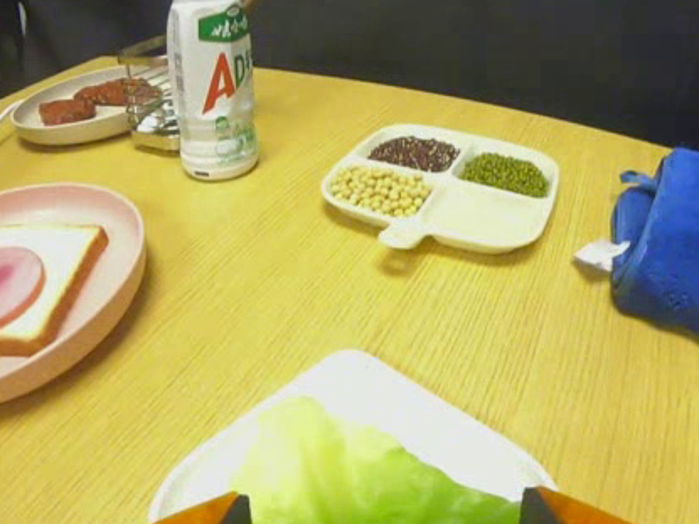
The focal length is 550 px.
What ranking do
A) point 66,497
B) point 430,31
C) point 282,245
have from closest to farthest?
point 66,497 < point 282,245 < point 430,31

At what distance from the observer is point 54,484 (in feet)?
0.626

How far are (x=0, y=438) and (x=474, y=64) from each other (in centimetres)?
65.9

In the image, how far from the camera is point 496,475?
185mm

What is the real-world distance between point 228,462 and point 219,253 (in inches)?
6.11

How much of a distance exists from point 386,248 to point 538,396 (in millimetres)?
132

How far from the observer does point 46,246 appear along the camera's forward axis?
28.7 centimetres

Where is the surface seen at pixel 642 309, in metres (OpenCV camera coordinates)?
(0.147, 0.026, 0.250)

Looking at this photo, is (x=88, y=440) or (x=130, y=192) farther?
(x=130, y=192)

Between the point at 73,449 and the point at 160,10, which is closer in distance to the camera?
the point at 73,449

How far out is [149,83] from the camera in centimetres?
42.9

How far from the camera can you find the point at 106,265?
28.8 centimetres

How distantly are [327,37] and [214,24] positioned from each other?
43.2 cm

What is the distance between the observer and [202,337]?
0.256 meters

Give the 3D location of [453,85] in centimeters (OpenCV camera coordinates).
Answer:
(13.2, -26.5, 67.6)

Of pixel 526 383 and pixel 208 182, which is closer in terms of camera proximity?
pixel 526 383

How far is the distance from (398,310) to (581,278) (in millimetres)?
107

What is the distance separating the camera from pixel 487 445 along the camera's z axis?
0.195 m

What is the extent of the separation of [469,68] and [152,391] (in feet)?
1.949

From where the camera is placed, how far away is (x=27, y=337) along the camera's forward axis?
0.234 metres

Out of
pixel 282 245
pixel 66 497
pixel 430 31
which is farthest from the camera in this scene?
pixel 430 31

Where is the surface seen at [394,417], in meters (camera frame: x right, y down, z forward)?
(0.017, 0.070, 0.210)

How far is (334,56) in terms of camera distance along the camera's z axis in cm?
72.4
